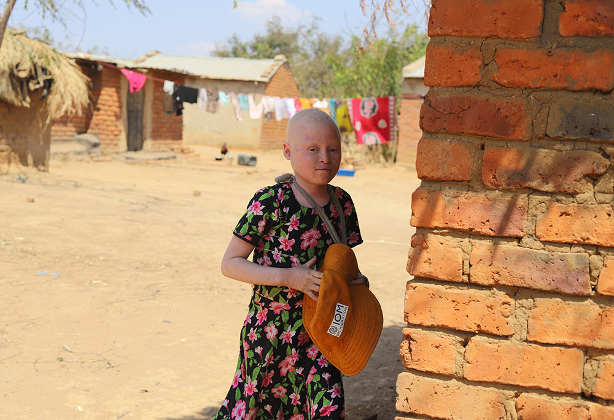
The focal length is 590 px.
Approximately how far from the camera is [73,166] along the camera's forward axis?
14453mm

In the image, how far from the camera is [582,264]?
1.58m

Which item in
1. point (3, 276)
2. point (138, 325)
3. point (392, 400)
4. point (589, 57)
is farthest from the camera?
point (3, 276)

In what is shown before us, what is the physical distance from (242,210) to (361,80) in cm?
1272

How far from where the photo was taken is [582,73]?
1.55 metres

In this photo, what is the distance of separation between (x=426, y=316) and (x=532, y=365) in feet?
1.02

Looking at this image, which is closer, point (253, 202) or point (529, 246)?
point (529, 246)

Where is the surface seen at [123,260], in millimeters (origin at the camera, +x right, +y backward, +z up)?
(-1809, -5824, -500)

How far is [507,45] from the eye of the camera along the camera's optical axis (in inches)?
63.5

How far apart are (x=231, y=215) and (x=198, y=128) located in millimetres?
15665

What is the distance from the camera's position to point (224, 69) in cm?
2381

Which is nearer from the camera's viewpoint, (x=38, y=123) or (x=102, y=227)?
(x=102, y=227)

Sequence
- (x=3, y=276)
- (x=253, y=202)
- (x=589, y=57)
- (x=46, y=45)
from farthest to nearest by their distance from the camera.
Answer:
(x=46, y=45) > (x=3, y=276) > (x=253, y=202) > (x=589, y=57)

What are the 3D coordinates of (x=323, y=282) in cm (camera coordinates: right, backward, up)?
(5, -182, -22)

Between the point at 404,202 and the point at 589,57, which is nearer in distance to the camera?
the point at 589,57

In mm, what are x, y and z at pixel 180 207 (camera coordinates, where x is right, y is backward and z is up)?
(-2011, -9359, 44)

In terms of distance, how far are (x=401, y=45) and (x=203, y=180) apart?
38.1 ft

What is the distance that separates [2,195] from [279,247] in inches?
312

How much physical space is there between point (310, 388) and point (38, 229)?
560 centimetres

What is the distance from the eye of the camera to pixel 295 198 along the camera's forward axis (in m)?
2.09

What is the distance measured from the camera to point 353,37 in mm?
22391

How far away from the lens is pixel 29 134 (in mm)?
11820

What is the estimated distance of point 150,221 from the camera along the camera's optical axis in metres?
7.79
